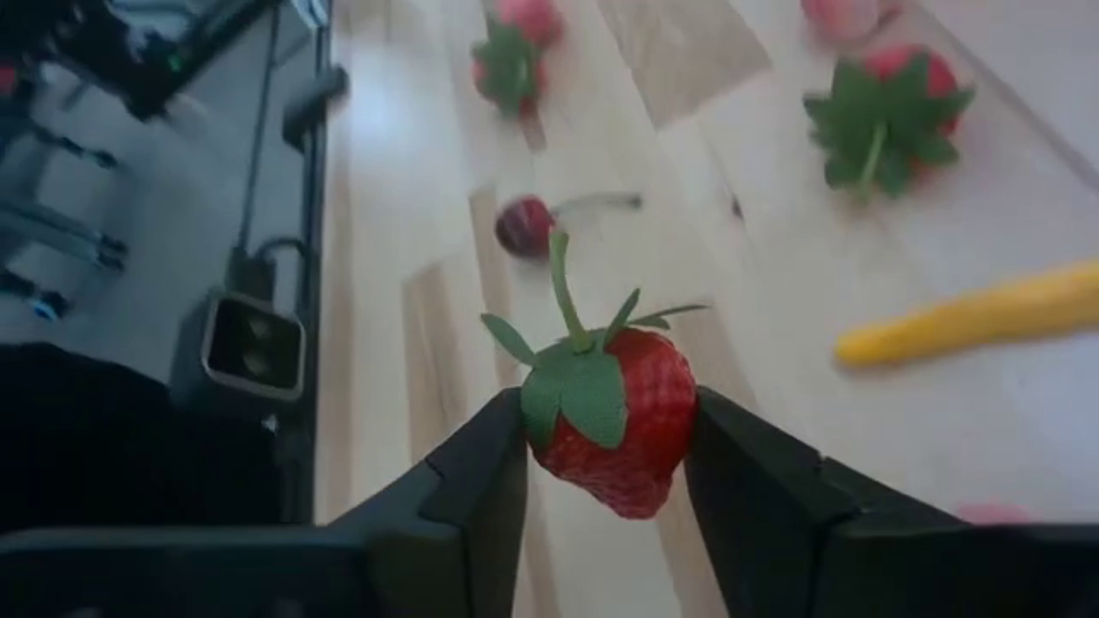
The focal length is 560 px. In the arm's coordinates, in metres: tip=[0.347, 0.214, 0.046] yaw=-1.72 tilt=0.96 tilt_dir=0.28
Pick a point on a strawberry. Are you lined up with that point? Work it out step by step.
Strawberry: pixel (613, 421)
Where the gripper would land, going straight down: (606, 407)
Error right in the image ≈ 0.009 m
Error up in the image ≈ -0.009 m
Image right, in the arm's axes = (cos(yaw), sin(yaw)) = (cos(-1.72), sin(-1.72)) = (-0.149, -0.989)
Image up, in the arm's axes = (-sin(yaw), cos(yaw)) = (0.989, -0.149)
Move = error right × image right + error up × image up = 0.009 × (-0.149, -0.989) + (-0.009) × (0.989, -0.149) = (-0.010, -0.008) m
New position = tip + move = (0.347, 0.214) + (-0.010, -0.008) = (0.337, 0.206) m
Distance to move = √((-0.010)² + (-0.008)²) = 0.013 m
Lined up (within 0.02 m)? 0.013 < 0.02, so yes
